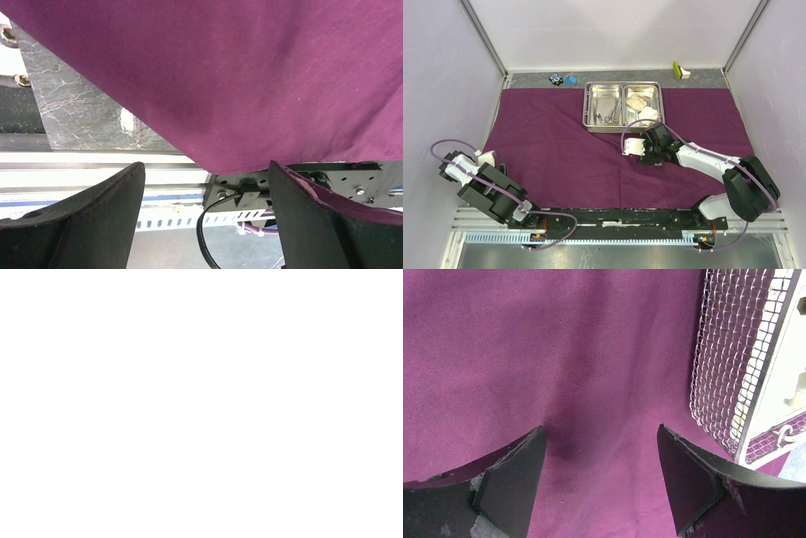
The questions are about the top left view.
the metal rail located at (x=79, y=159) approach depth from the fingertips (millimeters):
22
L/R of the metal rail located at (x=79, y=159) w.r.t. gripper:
left
